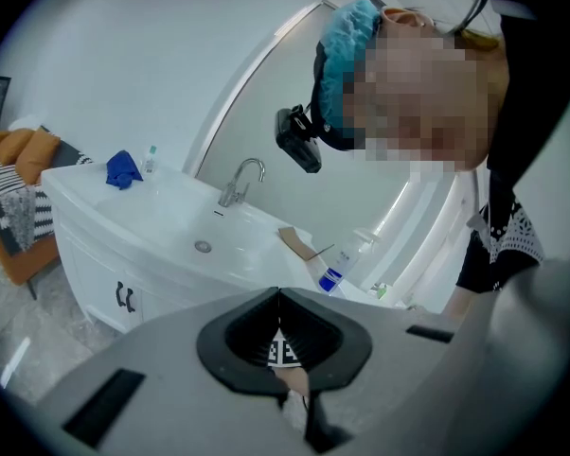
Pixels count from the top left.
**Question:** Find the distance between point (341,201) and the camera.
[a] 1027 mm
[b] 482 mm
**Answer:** [a] 1027 mm

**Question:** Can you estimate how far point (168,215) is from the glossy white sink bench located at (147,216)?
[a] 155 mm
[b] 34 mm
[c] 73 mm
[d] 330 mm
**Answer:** [c] 73 mm

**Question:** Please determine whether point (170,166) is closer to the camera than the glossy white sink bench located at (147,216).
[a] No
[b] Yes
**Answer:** [a] No

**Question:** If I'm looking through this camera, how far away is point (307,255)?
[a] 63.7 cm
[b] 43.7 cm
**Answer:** [a] 63.7 cm

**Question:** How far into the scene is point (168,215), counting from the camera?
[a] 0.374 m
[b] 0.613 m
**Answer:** [a] 0.374 m

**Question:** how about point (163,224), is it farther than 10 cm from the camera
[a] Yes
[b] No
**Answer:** [a] Yes

